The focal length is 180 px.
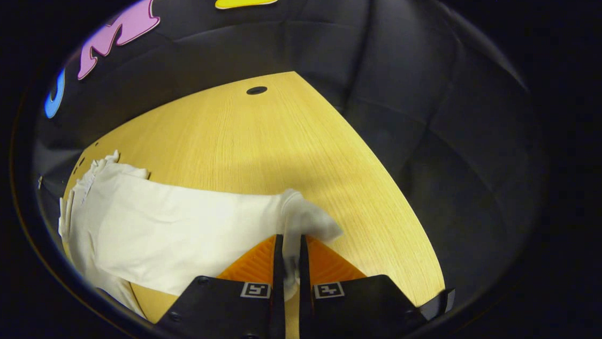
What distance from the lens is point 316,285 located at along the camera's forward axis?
0.07m

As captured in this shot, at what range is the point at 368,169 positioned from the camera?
0.20m

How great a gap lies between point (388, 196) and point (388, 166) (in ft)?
1.28

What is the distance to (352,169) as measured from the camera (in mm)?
201

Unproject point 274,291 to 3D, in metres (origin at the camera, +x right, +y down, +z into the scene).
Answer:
(-0.011, 0.068, 0.063)

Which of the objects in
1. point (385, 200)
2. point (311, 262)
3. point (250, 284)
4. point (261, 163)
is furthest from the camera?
point (261, 163)

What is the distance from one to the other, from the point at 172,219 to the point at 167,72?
51.4 centimetres

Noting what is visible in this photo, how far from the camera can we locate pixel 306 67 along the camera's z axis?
478 millimetres

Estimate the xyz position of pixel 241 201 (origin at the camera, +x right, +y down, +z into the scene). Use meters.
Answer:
(-0.063, 0.039, 0.170)

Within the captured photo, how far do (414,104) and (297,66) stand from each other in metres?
0.39

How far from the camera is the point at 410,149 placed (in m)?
0.43

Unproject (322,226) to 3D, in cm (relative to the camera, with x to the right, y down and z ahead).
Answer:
(1.9, 5.5, 13.8)

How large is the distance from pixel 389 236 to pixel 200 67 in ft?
2.04

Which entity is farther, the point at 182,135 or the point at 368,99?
the point at 368,99

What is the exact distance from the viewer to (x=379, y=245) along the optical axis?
0.13 m

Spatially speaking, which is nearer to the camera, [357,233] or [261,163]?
[357,233]

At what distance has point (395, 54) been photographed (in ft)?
0.98

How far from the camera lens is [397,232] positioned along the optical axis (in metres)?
0.14

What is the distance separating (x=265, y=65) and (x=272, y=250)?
0.57m

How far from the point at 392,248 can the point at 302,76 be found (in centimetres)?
58.8

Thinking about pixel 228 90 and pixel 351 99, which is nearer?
pixel 228 90

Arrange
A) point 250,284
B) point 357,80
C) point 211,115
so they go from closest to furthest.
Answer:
point 250,284 < point 211,115 < point 357,80

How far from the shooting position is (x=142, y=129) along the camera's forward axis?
12.54 inches
